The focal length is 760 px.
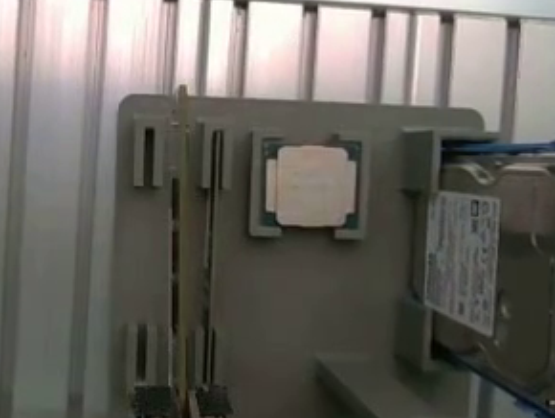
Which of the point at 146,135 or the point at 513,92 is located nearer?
the point at 146,135

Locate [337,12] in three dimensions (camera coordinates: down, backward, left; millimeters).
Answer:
(-111, -435, -33)

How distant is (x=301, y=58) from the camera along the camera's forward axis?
0.434 meters

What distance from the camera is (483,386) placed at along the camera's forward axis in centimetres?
47.3

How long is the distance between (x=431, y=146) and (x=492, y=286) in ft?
0.285

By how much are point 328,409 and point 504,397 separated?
0.360 ft

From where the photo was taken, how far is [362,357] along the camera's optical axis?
442 millimetres

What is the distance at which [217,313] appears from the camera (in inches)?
16.63

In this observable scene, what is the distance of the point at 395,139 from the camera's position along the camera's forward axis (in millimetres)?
440

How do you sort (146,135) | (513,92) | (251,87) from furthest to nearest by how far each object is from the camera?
(513,92) > (251,87) > (146,135)

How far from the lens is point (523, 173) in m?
0.334

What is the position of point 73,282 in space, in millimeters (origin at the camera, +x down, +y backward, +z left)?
(42, -413, 114)

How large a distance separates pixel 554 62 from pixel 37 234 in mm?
313

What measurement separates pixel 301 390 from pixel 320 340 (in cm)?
3.0

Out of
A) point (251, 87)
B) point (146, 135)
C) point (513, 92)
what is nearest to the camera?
point (146, 135)

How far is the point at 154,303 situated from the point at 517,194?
19.4 cm

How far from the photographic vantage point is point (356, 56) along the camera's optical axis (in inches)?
17.29

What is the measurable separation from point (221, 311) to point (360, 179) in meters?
0.106

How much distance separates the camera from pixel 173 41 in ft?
1.373

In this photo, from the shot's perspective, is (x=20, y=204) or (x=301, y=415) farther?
(x=301, y=415)

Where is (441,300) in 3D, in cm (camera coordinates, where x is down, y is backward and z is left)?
(4.6, -40.2, -8.1)

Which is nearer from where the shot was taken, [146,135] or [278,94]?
[146,135]

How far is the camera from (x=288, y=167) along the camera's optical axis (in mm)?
414
